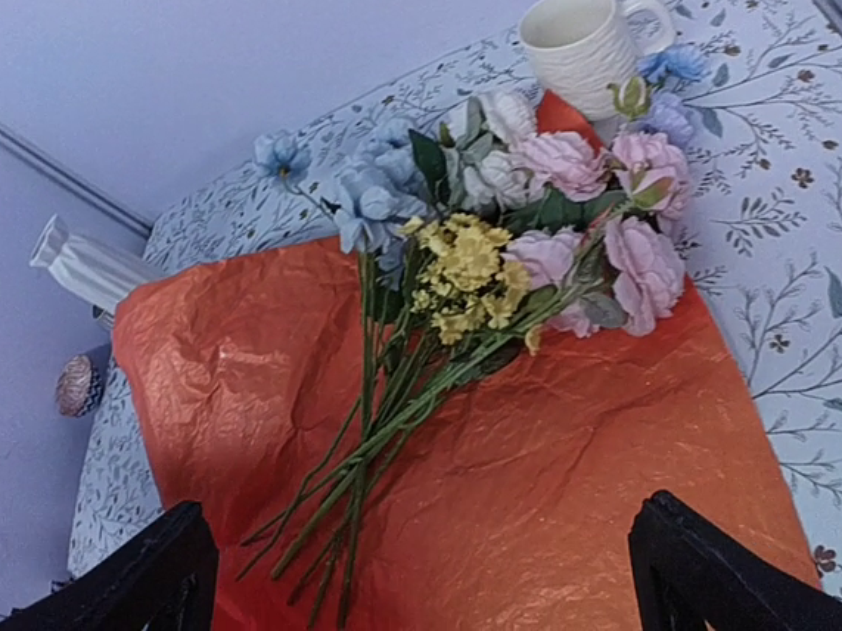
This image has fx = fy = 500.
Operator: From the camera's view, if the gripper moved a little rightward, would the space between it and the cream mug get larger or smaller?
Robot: Smaller.
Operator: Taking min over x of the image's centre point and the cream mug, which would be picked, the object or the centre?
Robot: The centre.
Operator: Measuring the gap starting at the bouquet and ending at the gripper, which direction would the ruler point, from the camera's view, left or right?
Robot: Left.
